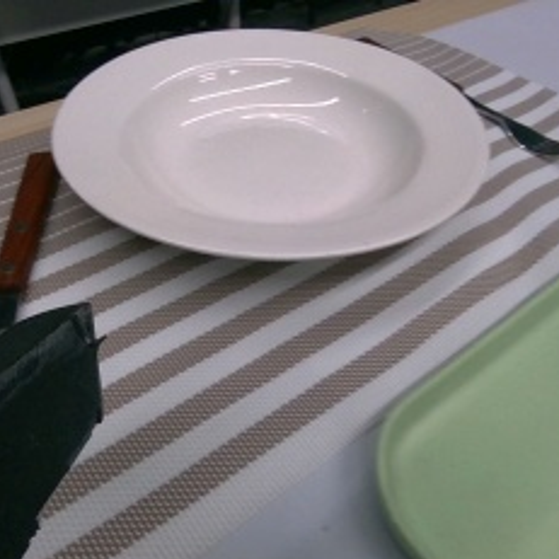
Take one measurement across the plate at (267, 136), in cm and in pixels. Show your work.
Actual size ~ 20.7 cm
Edge pixels: (52, 145), (487, 145)
Apparent size = 487 - 52 = 435 px
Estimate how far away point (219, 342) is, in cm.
21.2
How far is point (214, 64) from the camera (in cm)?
31.2
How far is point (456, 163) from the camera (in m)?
0.25
